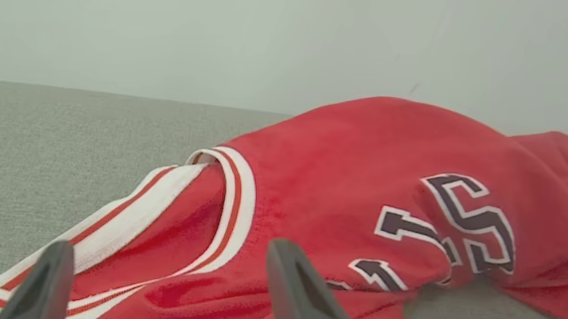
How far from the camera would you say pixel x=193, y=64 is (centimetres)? The camera is 61.4 centimetres from pixel x=193, y=64.
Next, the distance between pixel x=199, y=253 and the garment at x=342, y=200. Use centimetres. Straight line: 7.3 centimetres.
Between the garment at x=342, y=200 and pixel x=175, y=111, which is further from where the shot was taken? That's pixel x=175, y=111.
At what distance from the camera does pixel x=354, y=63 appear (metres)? Maybe 0.648 metres.
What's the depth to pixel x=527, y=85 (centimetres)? The camera is 69.7 centimetres from pixel x=527, y=85.
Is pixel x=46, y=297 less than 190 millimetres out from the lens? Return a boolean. true
